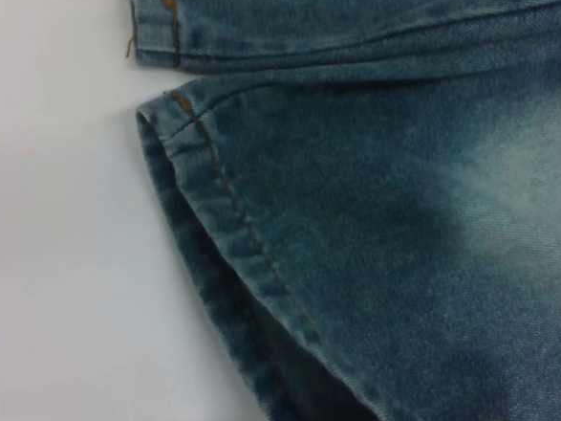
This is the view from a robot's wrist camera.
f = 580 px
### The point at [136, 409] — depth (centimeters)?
21.4 centimeters

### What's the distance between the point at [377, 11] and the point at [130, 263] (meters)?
0.138 meters

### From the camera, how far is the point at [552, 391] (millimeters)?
219 millimeters

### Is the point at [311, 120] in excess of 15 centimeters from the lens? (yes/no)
Yes

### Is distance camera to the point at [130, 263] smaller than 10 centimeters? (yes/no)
No

